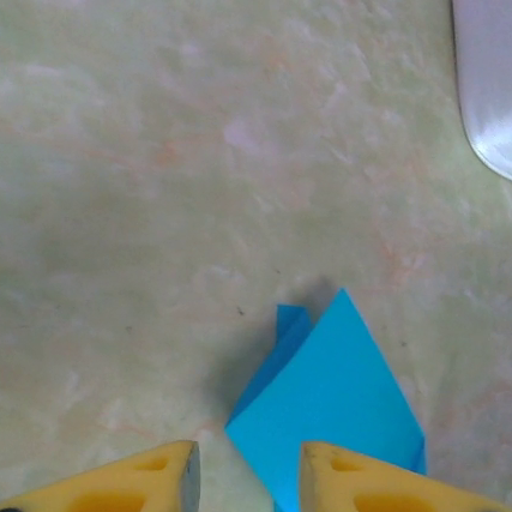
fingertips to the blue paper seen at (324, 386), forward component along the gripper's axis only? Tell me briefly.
0.097 metres more.
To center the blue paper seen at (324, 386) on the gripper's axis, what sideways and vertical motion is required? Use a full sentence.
It's 0.034 metres to the right and 0.071 metres down in the gripper's frame.
